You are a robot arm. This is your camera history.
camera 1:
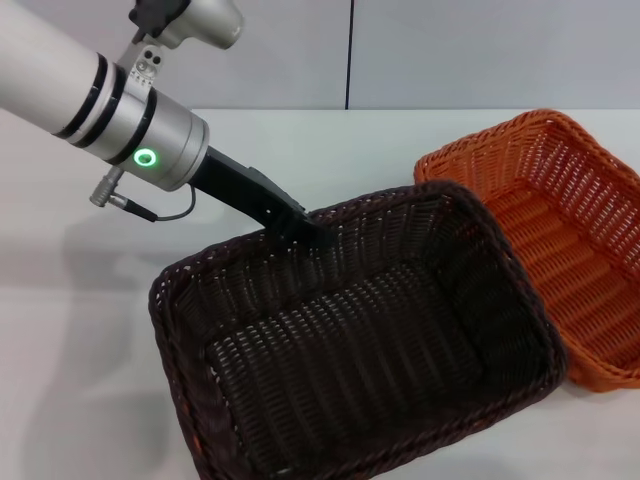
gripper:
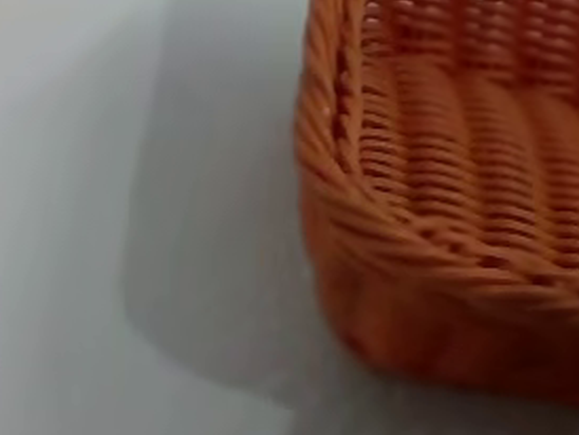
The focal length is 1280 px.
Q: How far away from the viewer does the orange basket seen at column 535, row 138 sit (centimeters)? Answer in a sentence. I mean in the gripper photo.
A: Relative to the camera, the orange basket seen at column 535, row 138 sits at a depth of 44.5 centimeters.
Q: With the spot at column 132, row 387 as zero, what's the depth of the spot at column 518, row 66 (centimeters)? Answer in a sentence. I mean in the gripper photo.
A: The depth gap between the spot at column 132, row 387 and the farther spot at column 518, row 66 is 9.9 centimeters.
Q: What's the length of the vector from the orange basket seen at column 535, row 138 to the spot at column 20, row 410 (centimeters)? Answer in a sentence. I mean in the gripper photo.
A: The actual distance between the orange basket seen at column 535, row 138 and the spot at column 20, row 410 is close to 19.8 centimeters.
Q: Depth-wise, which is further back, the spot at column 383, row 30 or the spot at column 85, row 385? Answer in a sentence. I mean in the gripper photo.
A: Of the spot at column 383, row 30 and the spot at column 85, row 385, the one sitting further away is the spot at column 383, row 30.
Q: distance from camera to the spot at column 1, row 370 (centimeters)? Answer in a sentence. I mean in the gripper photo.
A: The camera sees the spot at column 1, row 370 at a depth of 36.6 centimeters.
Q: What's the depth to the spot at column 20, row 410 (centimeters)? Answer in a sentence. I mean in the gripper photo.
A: The range from the camera to the spot at column 20, row 410 is 35.8 centimeters.
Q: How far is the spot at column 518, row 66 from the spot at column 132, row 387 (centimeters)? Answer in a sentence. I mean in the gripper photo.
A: distance from the spot at column 518, row 66 to the spot at column 132, row 387 is roughly 19.2 centimeters
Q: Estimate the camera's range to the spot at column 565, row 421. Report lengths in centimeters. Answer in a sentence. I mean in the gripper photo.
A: Relative to the camera, the spot at column 565, row 421 sits at a depth of 38.7 centimeters.
